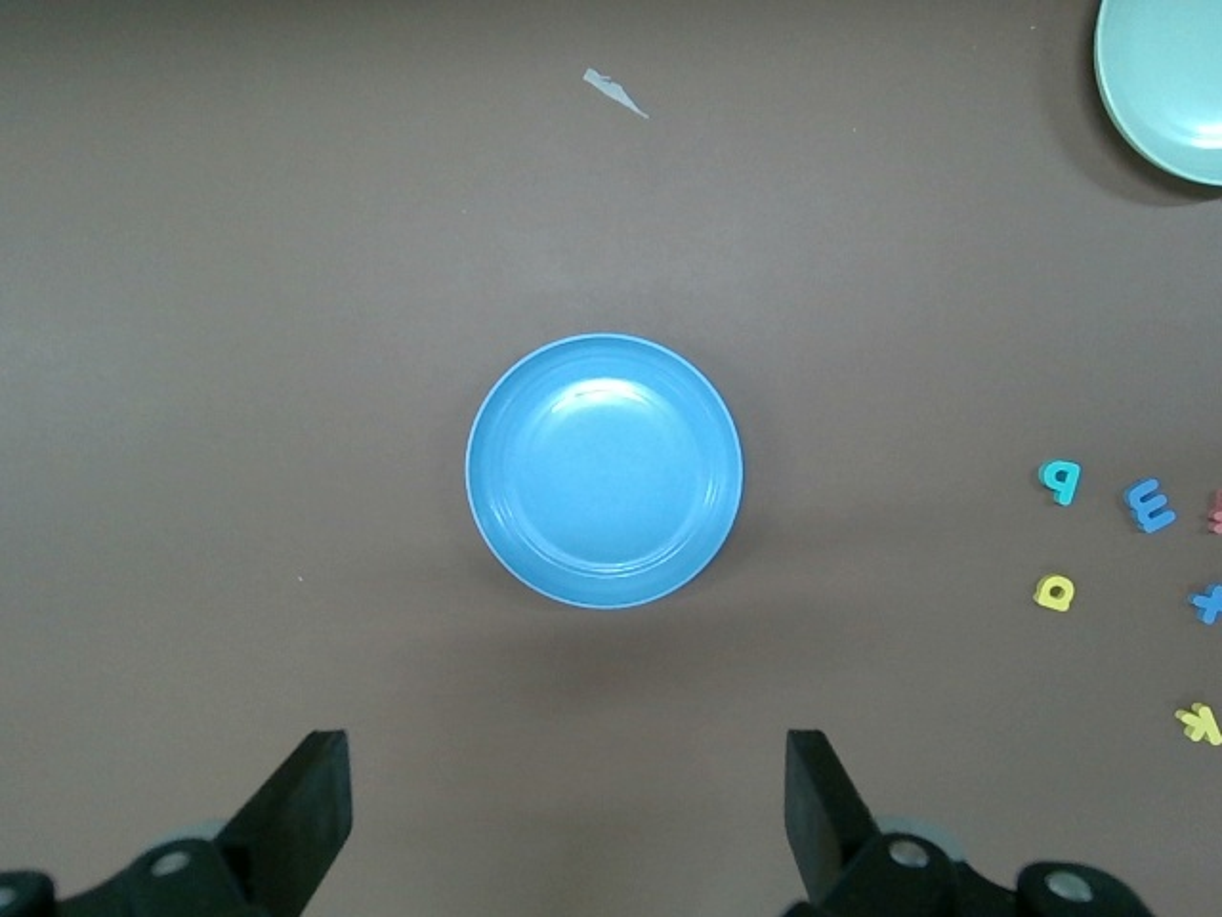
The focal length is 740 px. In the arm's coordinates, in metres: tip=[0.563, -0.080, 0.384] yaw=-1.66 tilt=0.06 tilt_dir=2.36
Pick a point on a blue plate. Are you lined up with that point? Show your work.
Blue plate: pixel (604, 457)
Going straight down, the gripper lands at: (623, 480)
Offset right in the image ≈ -0.014 m
Offset up in the image ≈ 0.017 m
Image right, in the arm's axes = (cos(yaw), sin(yaw)) = (cos(-1.66), sin(-1.66)) = (-0.089, -0.996)
Image up, in the arm's axes = (-sin(yaw), cos(yaw)) = (0.996, -0.089)
Move = offset right × image right + offset up × image up = -0.014 × (-0.089, -0.996) + 0.017 × (0.996, -0.089) = (0.018, 0.012) m
New position = tip + move = (0.563, -0.080) + (0.018, 0.012) = (0.581, -0.068) m
Distance to move = √(0.018² + 0.012²) = 0.022 m
Lined up (within 0.02 m)? 0.022 ≥ 0.02, so no
